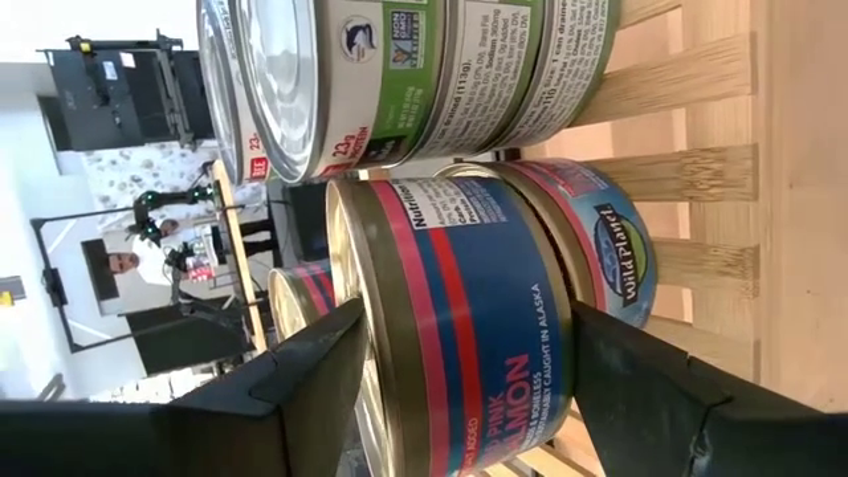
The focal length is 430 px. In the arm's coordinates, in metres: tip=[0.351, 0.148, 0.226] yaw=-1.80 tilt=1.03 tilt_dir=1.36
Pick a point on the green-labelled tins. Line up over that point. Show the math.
Green-labelled tins: pixel (396, 73)
Spot straight below the gripper: (833, 196)
Offset right in the image ≈ -0.016 m
Offset up in the image ≈ 0.058 m
Image right, in the arm's axes = (cos(yaw), sin(yaw)) = (cos(-1.80), sin(-1.80)) = (-0.227, -0.974)
Image up, in the arm's axes = (-sin(yaw), cos(yaw)) = (0.974, -0.227)
Move = offset right · image right + offset up · image up = -0.016 · (-0.227, -0.974) + 0.058 · (0.974, -0.227) = (0.060, 0.002) m
Target = tip + move = (0.351, 0.148) + (0.060, 0.002) = (0.411, 0.150) m
Distance to move = √(0.060² + 0.002²) = 0.060 m
Lined up before moving (within 0.02 m)? 0.060 ≥ 0.02, so no
